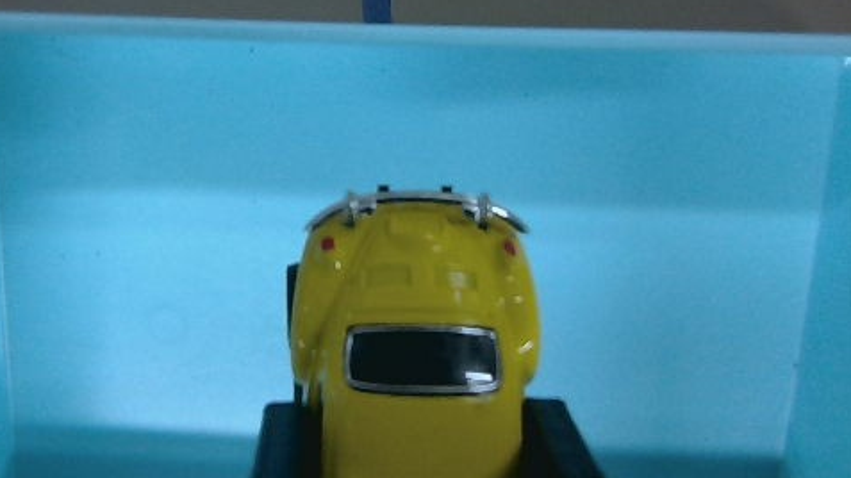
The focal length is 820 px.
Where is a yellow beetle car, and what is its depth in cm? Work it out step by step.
Location: (413, 302)
Edge pixels: (297, 382), (527, 382)
Apparent size = 527 - 297 = 230 px
Actual size: about 4.4 cm
Distance = focal length * actual size / apparent size = 820 * 4.4 / 230 = 15.7 cm
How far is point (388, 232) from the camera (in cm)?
16.0
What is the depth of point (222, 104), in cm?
29.6
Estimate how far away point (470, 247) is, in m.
0.158
